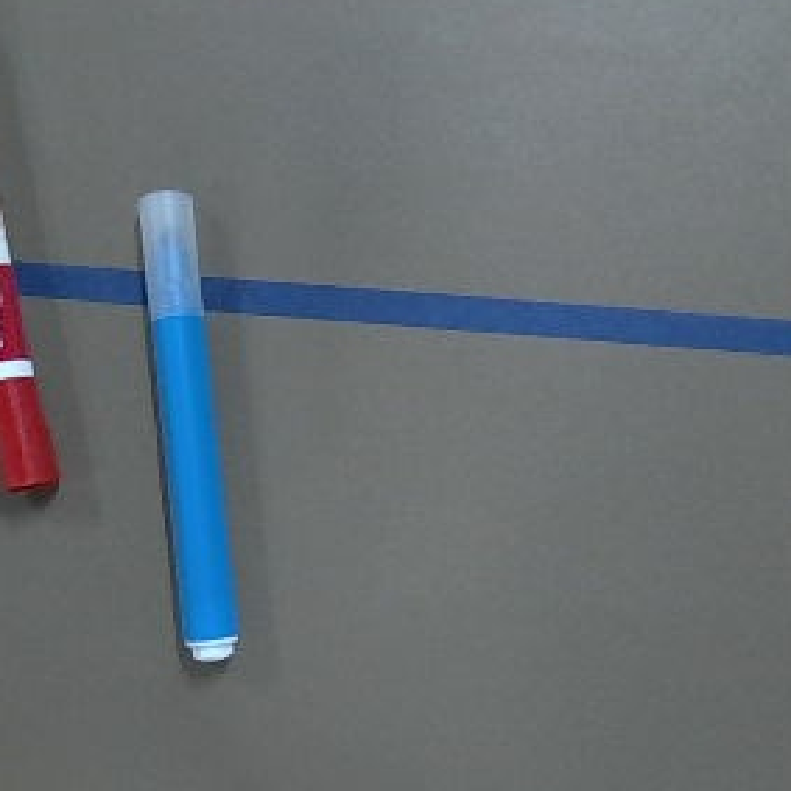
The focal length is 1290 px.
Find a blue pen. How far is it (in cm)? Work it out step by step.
Pixel: (169, 230)
Opposite edges: (163, 190), (212, 660)
Size in the image = √((212 - 163)² + (660 - 190)²) = 473 px
True size ≈ 13.4 cm
Distance from the camera = focal length × true size / size in the image = 1290 × 13.4 / 473 = 36.5 cm
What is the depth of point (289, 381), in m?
0.375
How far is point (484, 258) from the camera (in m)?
0.372
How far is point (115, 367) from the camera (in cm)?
37.8
